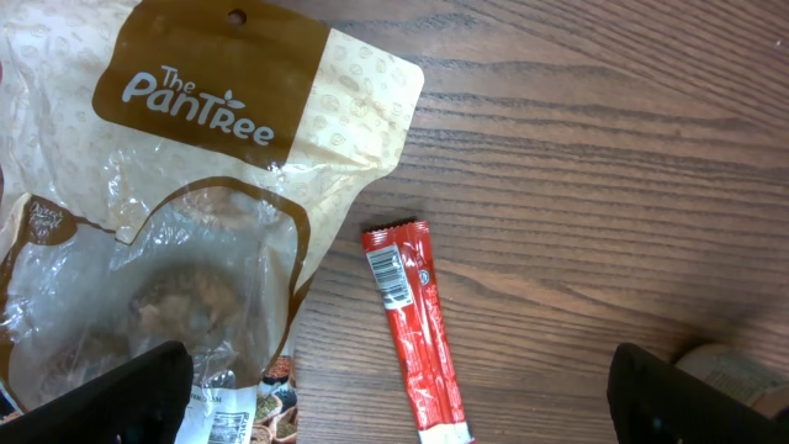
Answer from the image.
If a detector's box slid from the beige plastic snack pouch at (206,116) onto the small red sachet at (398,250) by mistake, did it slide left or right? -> right
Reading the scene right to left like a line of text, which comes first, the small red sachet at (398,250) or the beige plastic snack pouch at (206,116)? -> the small red sachet
